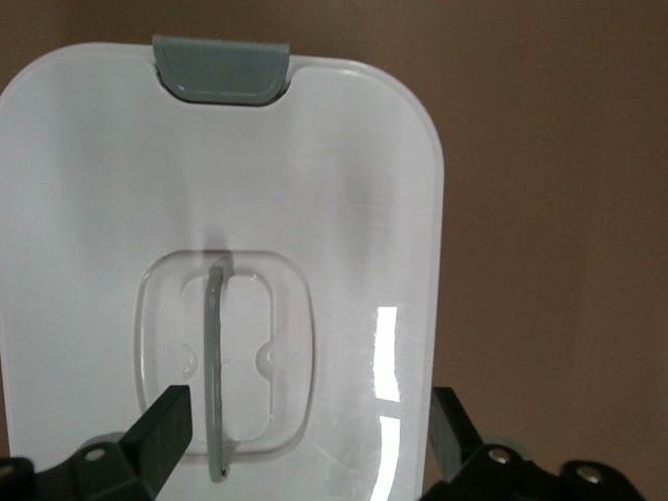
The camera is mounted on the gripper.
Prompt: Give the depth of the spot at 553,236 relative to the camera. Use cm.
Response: about 39.8 cm

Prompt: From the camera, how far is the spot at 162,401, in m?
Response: about 0.135 m

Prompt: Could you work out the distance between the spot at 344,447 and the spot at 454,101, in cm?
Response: about 30.3 cm

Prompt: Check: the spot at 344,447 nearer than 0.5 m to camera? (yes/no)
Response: yes

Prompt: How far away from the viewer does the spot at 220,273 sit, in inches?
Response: about 8.5 in

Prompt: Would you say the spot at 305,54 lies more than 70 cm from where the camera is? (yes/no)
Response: no

